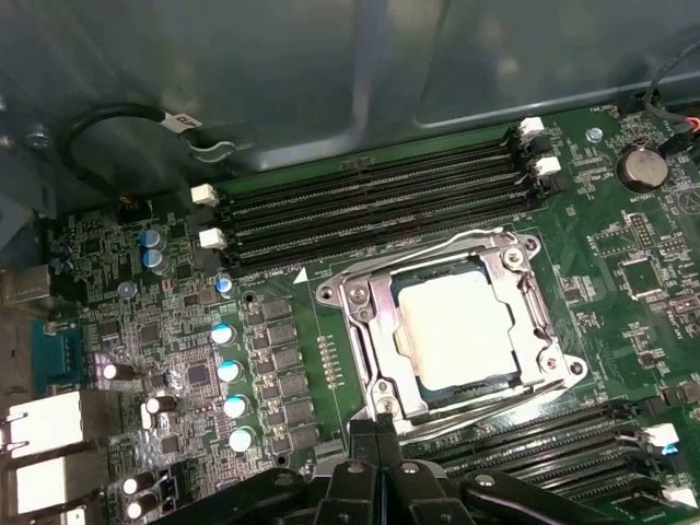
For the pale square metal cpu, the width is 5.0cm.
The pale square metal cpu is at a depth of 17.6cm.
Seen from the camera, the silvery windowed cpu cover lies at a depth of 17.8cm.
